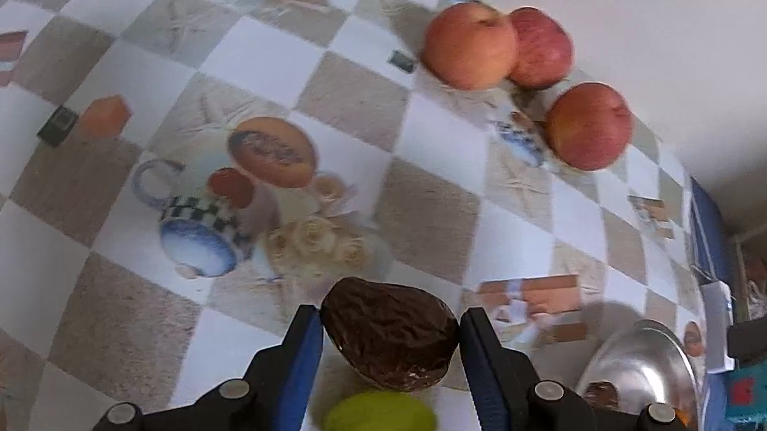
If the steel bowl at [646, 363] were shoved to the left across the picture, would it head toward the edge or the middle? -> The middle.
Tapping the steel bowl at [646, 363] on its right edge sends it which way, away from the centre or toward the centre of the image? -> Toward the centre.
